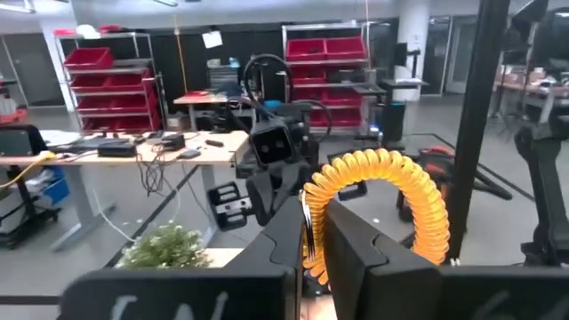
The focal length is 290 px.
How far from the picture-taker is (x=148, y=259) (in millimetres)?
588

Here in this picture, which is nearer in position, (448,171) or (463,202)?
(463,202)

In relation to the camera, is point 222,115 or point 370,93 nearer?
point 222,115

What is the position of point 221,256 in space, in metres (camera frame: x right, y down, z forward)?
(-0.195, 0.281, 0.861)

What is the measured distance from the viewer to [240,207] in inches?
13.73

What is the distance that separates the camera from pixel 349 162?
96 mm

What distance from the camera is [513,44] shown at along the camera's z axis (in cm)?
460.9

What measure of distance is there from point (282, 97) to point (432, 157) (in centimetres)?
281.8

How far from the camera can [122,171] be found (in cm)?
372.6

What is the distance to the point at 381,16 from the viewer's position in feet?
15.440

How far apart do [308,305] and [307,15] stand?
4.854m

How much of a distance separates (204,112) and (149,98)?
873mm

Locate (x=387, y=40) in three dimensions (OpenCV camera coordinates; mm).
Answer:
(1572, -1913, 4485)

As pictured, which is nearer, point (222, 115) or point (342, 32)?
point (222, 115)

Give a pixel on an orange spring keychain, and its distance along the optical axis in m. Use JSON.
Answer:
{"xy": [383, 192], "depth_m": 3.051}

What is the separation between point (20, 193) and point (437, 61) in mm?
5928

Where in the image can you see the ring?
(313, 200)

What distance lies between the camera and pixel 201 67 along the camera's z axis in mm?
4625

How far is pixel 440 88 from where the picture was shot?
5187 millimetres
